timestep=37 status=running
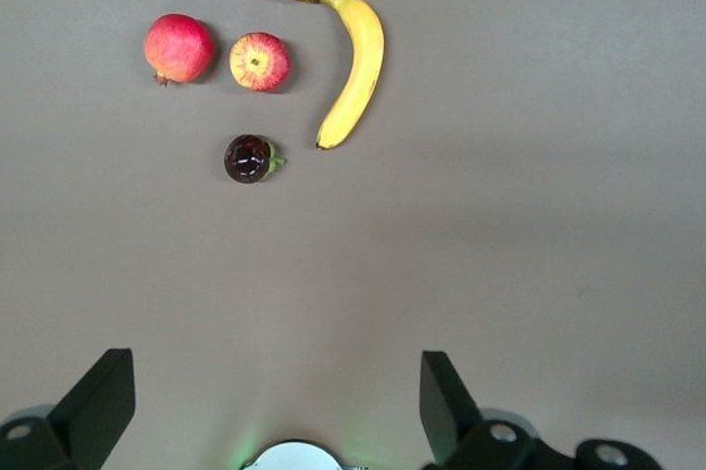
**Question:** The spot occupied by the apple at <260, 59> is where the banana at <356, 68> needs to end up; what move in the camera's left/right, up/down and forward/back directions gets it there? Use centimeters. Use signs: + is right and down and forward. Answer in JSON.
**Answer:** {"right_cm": -11.3, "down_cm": -0.5, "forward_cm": -2.1}

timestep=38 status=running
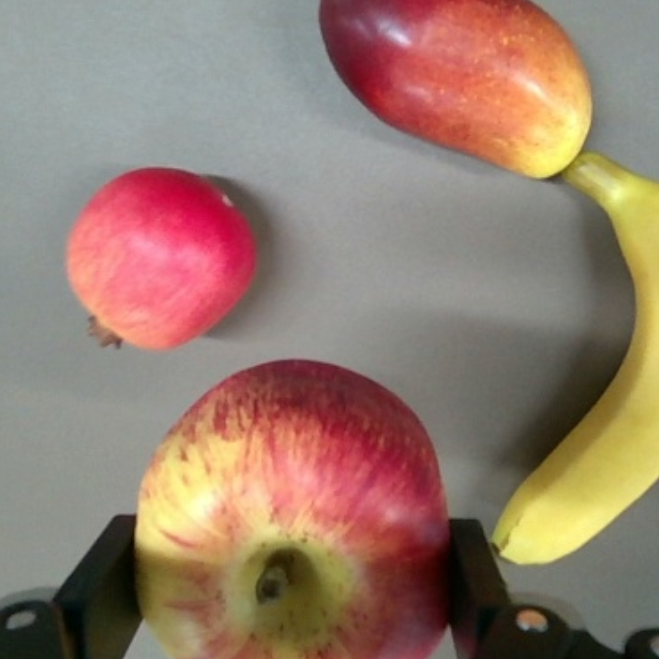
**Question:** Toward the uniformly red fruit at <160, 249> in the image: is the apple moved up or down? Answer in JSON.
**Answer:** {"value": "up"}

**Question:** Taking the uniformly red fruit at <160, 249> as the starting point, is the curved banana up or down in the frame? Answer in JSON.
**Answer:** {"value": "down"}

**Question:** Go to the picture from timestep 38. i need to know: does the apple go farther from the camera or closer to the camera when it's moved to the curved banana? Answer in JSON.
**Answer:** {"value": "farther"}

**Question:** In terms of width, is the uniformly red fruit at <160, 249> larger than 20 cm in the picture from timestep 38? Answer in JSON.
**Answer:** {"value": false}

